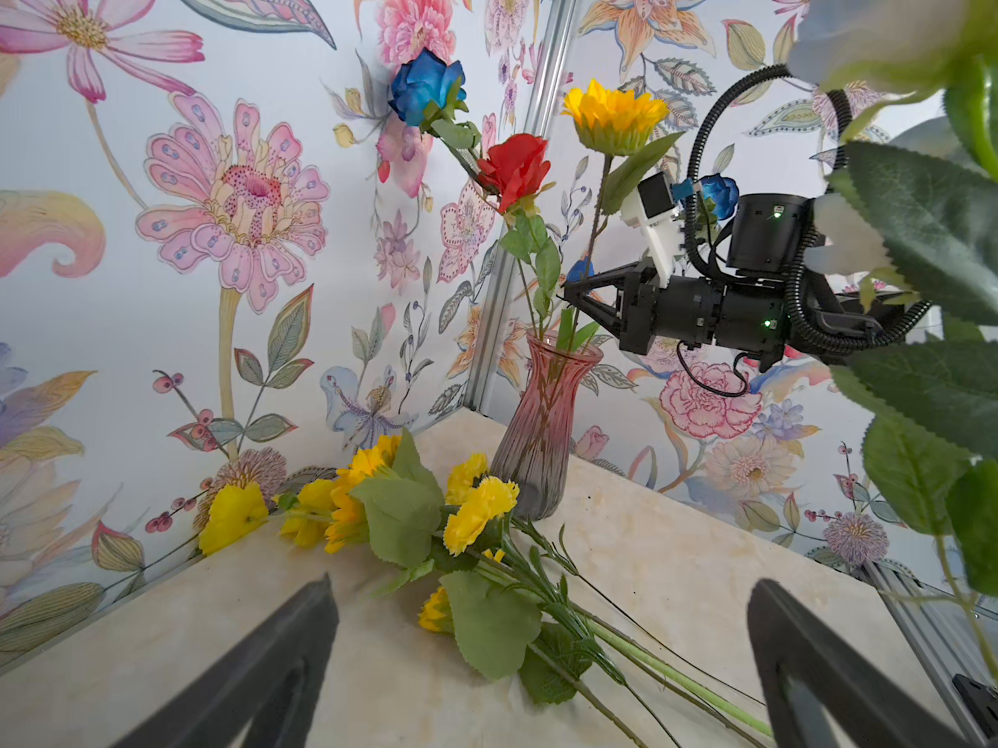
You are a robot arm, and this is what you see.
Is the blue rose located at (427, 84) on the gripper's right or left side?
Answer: left
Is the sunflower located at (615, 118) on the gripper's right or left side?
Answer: right
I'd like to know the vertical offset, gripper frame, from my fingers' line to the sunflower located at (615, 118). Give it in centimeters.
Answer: 10.1 up
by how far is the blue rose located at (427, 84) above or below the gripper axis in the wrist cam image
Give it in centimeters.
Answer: 13.1 up
